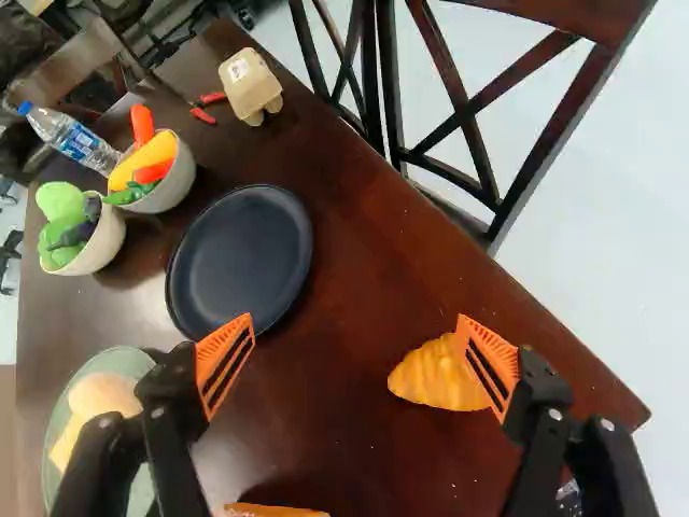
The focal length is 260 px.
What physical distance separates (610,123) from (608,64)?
3.515 ft

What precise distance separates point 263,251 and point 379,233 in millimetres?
174

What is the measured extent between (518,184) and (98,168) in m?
0.794

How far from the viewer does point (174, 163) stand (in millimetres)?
425

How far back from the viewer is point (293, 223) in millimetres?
376

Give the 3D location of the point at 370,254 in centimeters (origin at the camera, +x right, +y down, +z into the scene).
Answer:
(2.1, -1.8, 33.5)

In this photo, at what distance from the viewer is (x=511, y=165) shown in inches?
40.78

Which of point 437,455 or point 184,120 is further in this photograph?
point 184,120

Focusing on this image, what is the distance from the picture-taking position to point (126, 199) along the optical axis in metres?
0.427

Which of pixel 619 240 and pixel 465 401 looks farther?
pixel 619 240

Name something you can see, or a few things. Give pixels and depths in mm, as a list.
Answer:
- table (366, 463): 256 mm
- croissant (429, 375): 233 mm
- black plate (239, 260): 389 mm

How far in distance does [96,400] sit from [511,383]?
1.473ft

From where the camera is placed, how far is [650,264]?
78.9cm

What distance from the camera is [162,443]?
93mm

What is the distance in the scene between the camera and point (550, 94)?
1097 mm

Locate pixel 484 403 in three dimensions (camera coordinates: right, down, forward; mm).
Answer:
(111, 115, 218)

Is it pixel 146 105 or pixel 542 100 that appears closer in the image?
pixel 146 105

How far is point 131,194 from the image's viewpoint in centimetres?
43.0
